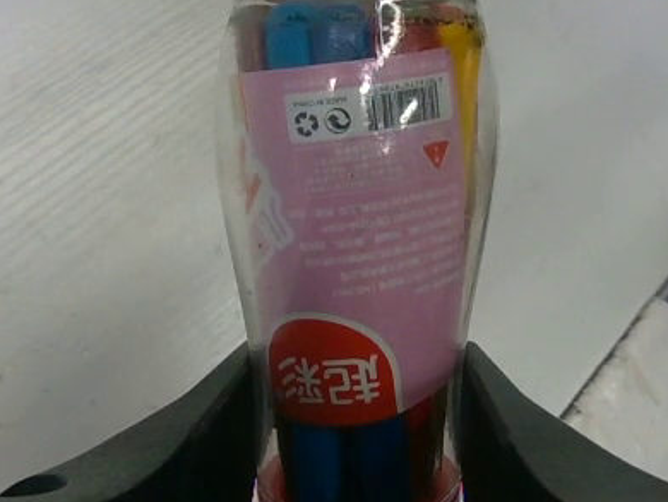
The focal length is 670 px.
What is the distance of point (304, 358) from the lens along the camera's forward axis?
11.2 cm

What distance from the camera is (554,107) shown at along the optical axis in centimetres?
34.2

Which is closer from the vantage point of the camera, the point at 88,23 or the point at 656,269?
the point at 88,23

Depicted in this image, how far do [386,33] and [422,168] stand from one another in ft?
0.068

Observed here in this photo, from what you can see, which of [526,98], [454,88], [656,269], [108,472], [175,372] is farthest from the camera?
[656,269]

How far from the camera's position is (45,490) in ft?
0.240

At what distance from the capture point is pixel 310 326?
109 mm

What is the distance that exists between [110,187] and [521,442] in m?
0.205

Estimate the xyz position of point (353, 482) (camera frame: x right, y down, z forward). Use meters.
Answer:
(0.004, 0.041, 0.117)

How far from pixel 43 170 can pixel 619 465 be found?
223 millimetres

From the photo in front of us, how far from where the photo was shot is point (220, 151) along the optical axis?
0.889 feet

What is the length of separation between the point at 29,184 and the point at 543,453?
0.214 metres

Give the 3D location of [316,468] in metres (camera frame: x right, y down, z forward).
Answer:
(-0.003, 0.039, 0.118)

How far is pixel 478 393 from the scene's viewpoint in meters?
0.108

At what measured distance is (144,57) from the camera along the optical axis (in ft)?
0.862

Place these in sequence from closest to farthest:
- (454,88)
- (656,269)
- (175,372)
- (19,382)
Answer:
(454,88) < (19,382) < (175,372) < (656,269)

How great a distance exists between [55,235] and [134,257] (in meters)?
0.028

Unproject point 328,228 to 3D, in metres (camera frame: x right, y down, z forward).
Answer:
(-0.001, -0.003, 0.103)

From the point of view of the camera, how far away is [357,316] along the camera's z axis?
0.108m

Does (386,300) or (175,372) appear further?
(175,372)

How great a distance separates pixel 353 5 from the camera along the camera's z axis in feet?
0.325

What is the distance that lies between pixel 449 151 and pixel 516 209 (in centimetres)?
23.4

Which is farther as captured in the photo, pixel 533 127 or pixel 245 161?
pixel 533 127
